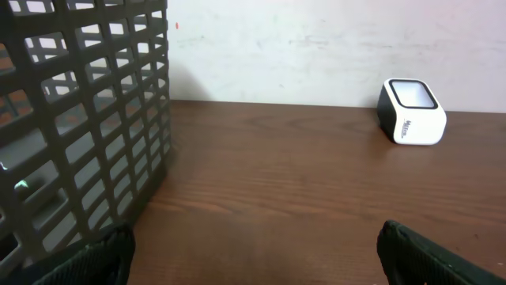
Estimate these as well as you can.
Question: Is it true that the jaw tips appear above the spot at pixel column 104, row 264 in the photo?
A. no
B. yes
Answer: B

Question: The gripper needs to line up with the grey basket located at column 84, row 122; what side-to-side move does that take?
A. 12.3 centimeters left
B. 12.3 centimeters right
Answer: A

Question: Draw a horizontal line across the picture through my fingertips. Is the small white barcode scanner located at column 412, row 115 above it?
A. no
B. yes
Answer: B

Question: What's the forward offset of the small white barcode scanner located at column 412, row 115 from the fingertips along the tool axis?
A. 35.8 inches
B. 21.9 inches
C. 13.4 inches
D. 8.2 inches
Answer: C

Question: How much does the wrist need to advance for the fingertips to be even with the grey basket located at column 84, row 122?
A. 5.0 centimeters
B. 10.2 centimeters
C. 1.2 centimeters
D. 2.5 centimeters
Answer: B

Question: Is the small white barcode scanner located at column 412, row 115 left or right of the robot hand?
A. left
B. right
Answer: B

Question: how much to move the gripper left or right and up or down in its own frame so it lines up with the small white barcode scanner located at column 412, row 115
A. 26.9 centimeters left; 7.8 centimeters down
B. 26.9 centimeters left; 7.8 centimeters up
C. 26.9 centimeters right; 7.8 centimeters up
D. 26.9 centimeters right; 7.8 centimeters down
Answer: D

